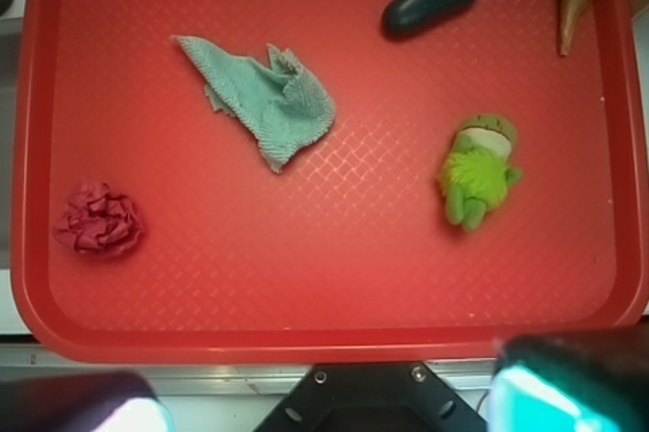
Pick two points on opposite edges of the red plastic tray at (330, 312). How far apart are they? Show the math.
Real size ≈ 39.7 cm
Edges: (16, 139), (642, 139)
Apparent size = 642 − 16 = 626 px
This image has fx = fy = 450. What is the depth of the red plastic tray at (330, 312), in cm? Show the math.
Distance = focal length × real size / apparent size = 450 × 39.7 / 626 = 28.5 cm
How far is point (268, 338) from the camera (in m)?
0.269
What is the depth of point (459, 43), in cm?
29.1
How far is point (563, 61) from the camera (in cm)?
29.2
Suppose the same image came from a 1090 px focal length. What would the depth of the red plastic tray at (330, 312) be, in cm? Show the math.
Distance = focal length × real size / apparent size = 1090 × 39.7 / 626 = 69.1 cm
